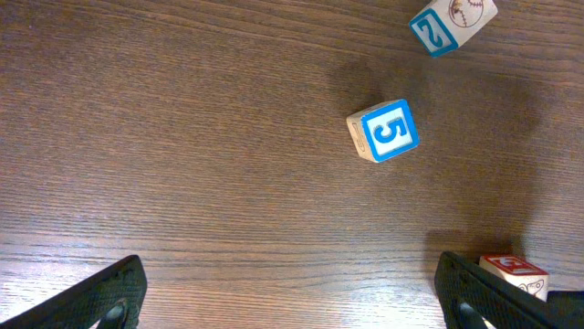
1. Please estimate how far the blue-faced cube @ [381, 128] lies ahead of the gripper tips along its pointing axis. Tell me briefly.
Still 97 mm.
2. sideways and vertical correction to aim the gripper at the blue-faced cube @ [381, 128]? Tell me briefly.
Roughly 53 mm right and 14 mm up.
